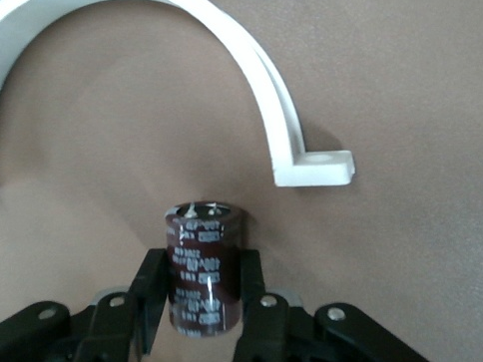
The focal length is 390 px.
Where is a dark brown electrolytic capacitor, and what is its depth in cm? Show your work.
Position in the image: (203, 266)
Opposite edges: (204, 201), (204, 336)
Span in the image = 336 - 201 = 135 px
Physical span ~ 5.2 cm
Depth = focal length * physical span / span in the image = 390 * 5.2 / 135 = 15.0 cm
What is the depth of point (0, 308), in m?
0.21
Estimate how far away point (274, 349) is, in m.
0.09
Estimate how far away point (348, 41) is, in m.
0.15
